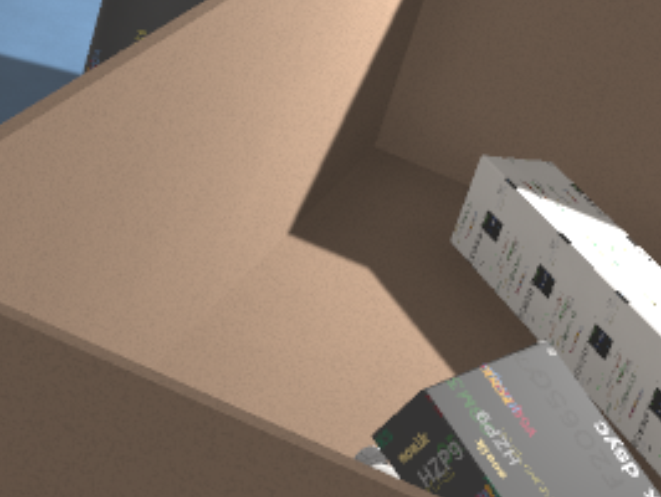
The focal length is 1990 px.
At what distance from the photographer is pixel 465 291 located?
3.016 feet

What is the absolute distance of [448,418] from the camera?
615 millimetres

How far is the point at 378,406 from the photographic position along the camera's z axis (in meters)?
0.800

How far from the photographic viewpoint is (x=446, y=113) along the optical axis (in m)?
1.026

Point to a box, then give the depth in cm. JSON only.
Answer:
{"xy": [624, 329], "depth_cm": 84.2}

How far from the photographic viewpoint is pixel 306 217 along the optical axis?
3.084ft

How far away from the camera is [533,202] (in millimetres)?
910

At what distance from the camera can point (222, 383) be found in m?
0.778

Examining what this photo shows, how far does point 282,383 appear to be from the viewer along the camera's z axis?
792 millimetres
